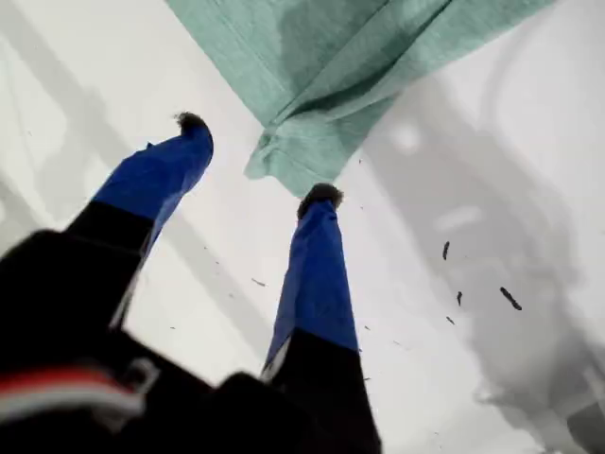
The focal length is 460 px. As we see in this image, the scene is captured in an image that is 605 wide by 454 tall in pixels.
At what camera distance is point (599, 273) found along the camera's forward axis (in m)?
0.207

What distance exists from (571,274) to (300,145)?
14.4cm

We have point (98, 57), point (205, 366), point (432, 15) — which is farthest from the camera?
point (205, 366)

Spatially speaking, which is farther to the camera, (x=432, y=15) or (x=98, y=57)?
(x=98, y=57)

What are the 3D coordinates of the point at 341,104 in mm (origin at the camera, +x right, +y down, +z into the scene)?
(20, -59, 223)

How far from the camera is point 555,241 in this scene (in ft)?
0.687

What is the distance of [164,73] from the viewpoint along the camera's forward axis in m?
0.267

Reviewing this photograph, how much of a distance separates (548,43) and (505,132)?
38 mm

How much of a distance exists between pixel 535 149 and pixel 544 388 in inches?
5.45

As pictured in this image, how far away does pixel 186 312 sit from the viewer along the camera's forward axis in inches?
14.78

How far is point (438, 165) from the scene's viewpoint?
0.221 m

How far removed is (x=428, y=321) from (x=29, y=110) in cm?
31.1

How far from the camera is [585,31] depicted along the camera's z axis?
17.0 cm

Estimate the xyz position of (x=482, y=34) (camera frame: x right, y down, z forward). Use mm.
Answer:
(72, -75, 183)

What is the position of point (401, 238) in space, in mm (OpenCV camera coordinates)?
(55, 6, 251)

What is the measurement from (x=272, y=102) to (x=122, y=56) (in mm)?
100

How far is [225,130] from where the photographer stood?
269mm

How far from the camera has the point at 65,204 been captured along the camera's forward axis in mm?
381

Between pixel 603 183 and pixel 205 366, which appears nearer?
pixel 603 183

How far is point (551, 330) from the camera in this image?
0.768 ft

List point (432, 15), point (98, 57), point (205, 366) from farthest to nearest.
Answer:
1. point (205, 366)
2. point (98, 57)
3. point (432, 15)

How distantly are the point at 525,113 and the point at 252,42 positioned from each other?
0.430ft

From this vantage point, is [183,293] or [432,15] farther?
[183,293]
